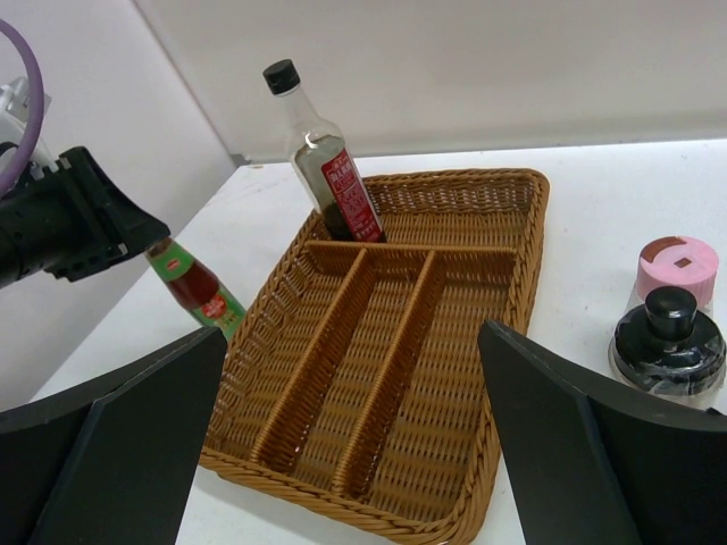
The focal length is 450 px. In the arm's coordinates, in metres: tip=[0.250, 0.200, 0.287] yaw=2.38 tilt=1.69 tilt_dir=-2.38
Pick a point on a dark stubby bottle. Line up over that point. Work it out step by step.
Dark stubby bottle: pixel (669, 338)
Going straight down, the gripper lands at: (471, 527)
Error right in the image ≈ 0.139 m
Error up in the image ≈ 0.066 m
Image right, in the arm's axes = (cos(yaw), sin(yaw)) = (cos(2.38), sin(2.38)) = (-0.724, 0.690)
Image up, in the arm's axes = (-sin(yaw), cos(yaw)) = (-0.690, -0.724)
Move = error right × image right + error up × image up = 0.139 × (-0.724, 0.690) + 0.066 × (-0.690, -0.724) = (-0.146, 0.048) m
New position = tip + move = (0.250, 0.200) + (-0.146, 0.048) = (0.104, 0.248) m
Distance to move = √((-0.146)² + 0.048²) = 0.154 m
Lined up already (within 0.02 m)? 0.154 ≥ 0.02, so no
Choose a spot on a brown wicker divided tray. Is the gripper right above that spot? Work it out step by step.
Brown wicker divided tray: pixel (468, 483)
Going straight down, the gripper lands at: (471, 527)
Error right in the image ≈ 0.003 m
Error up in the image ≈ 0.027 m
Image right, in the arm's axes = (cos(yaw), sin(yaw)) = (cos(2.38), sin(2.38)) = (-0.724, 0.690)
Image up, in the arm's axes = (-sin(yaw), cos(yaw)) = (-0.690, -0.724)
Move = error right × image right + error up × image up = 0.003 × (-0.724, 0.690) + 0.027 × (-0.690, -0.724) = (-0.021, -0.017) m
New position = tip + move = (0.250, 0.200) + (-0.021, -0.017) = (0.229, 0.183) m
Distance to move = √((-0.021)² + (-0.017)²) = 0.027 m
Lined up (within 0.02 m)? 0.027 ≥ 0.02, so no
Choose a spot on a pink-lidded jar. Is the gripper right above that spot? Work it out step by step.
Pink-lidded jar: pixel (677, 269)
Going straight down, the gripper lands at: (471, 527)
Error right in the image ≈ 0.172 m
Error up in the image ≈ 0.124 m
Image right, in the arm's axes = (cos(yaw), sin(yaw)) = (cos(2.38), sin(2.38)) = (-0.724, 0.690)
Image up, in the arm's axes = (-sin(yaw), cos(yaw)) = (-0.690, -0.724)
Move = error right × image right + error up × image up = 0.172 × (-0.724, 0.690) + 0.124 × (-0.690, -0.724) = (-0.210, 0.029) m
New position = tip + move = (0.250, 0.200) + (-0.210, 0.029) = (0.040, 0.229) m
Distance to move = √((-0.210)² + 0.029²) = 0.212 m
Lined up (within 0.02 m)? 0.212 ≥ 0.02, so no
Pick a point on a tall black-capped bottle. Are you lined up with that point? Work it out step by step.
Tall black-capped bottle: pixel (322, 153)
Going straight down, the gripper lands at: (471, 527)
Error right in the image ≈ -0.071 m
Error up in the image ≈ 0.328 m
Image right, in the arm's axes = (cos(yaw), sin(yaw)) = (cos(2.38), sin(2.38)) = (-0.724, 0.690)
Image up, in the arm's axes = (-sin(yaw), cos(yaw)) = (-0.690, -0.724)
Move = error right × image right + error up × image up = -0.071 × (-0.724, 0.690) + 0.328 × (-0.690, -0.724) = (-0.175, -0.286) m
New position = tip + move = (0.250, 0.200) + (-0.175, -0.286) = (0.075, -0.086) m
Distance to move = √((-0.175)² + (-0.286)²) = 0.335 m
Lined up (within 0.02 m)? 0.335 ≥ 0.02, so no
